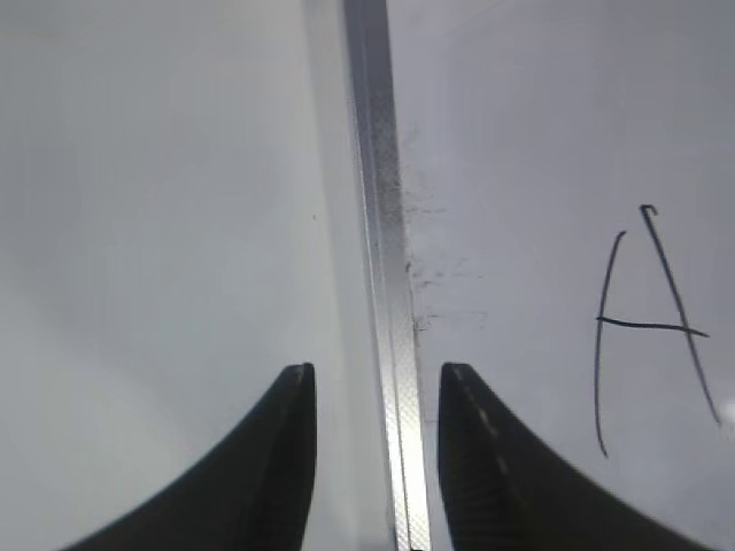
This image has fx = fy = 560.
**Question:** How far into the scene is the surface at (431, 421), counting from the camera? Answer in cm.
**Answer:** 26.8

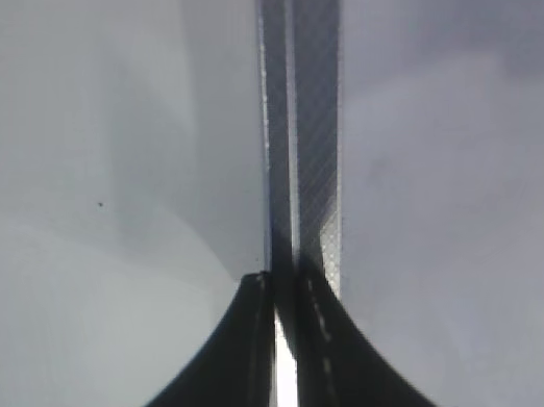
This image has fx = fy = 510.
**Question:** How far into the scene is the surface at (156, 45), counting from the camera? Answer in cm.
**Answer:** 9.8

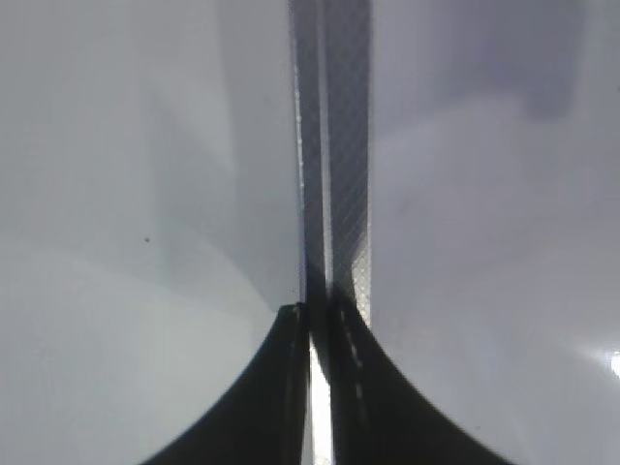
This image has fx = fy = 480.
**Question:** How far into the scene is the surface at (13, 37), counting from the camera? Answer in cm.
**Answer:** 9.3

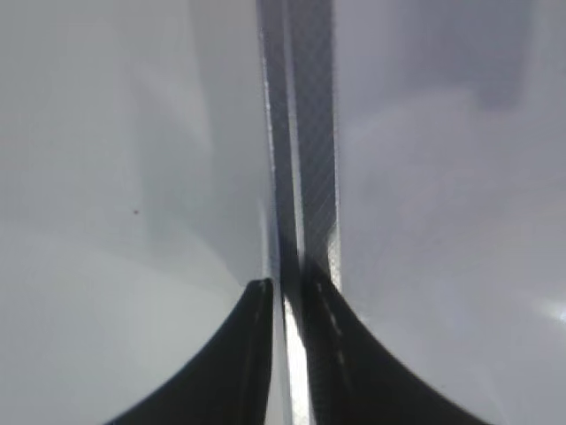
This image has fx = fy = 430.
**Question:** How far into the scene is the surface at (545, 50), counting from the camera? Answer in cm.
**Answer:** 9.6

